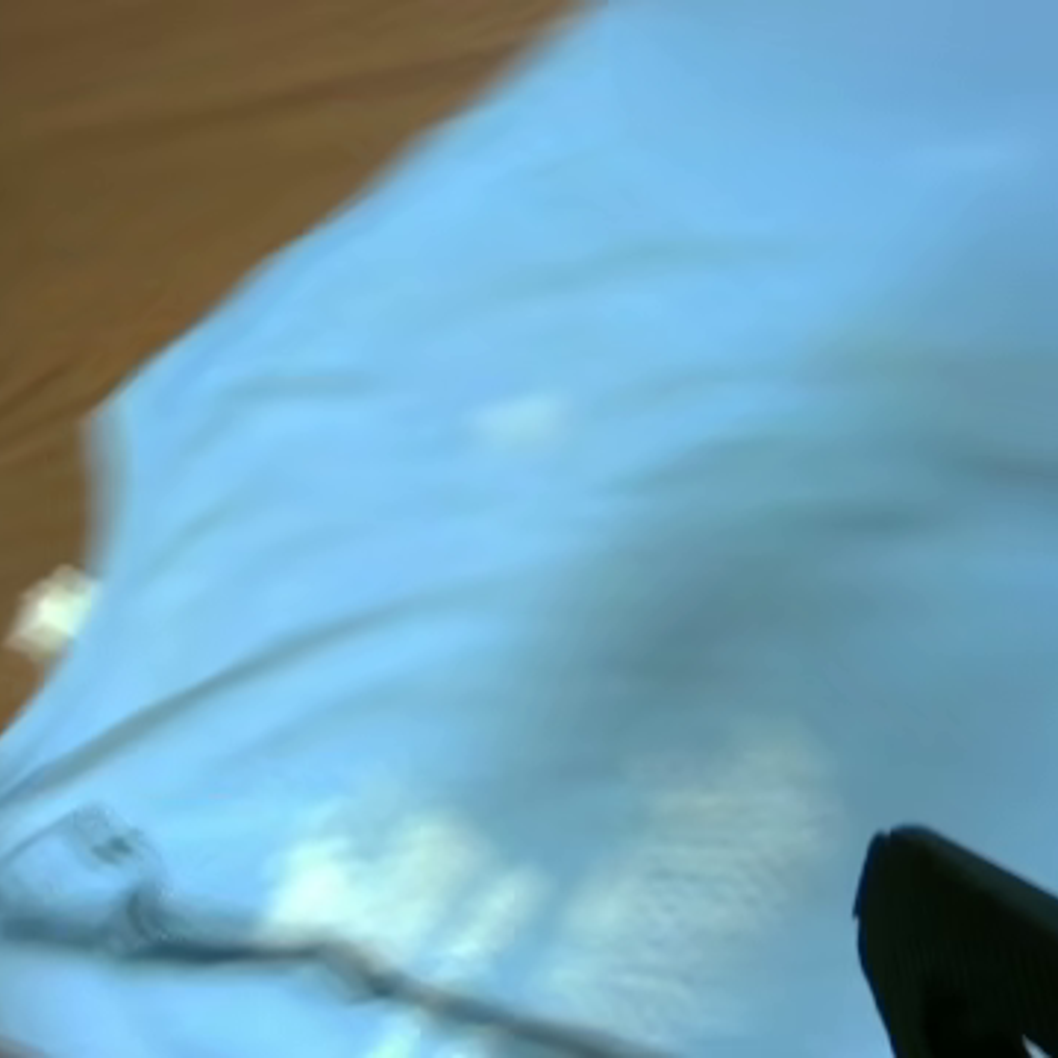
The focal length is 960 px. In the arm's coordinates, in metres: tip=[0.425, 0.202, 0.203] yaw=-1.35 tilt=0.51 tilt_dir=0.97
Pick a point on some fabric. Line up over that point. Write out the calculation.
Fabric: pixel (665, 553)
Going straight down, the gripper lands at: (660, 600)
Offset right in the picture ≈ 0.001 m
Offset up in the picture ≈ 0.014 m
Picture right, in the arm's axes = (cos(yaw), sin(yaw)) = (cos(-1.35), sin(-1.35)) = (0.219, -0.976)
Picture up, in the arm's axes = (-sin(yaw), cos(yaw)) = (0.976, 0.219)
Move = offset right * picture right + offset up * picture up = 0.001 * (0.219, -0.976) + 0.014 * (0.976, 0.219) = (0.014, 0.002) m
Target = tip + move = (0.425, 0.202) + (0.014, 0.002) = (0.439, 0.204) m
Distance to move = sqrt(0.014^2 + 0.002^2) = 0.014 m
Lined up to begin with (within 0.02 m)? 0.014 < 0.02, so yes
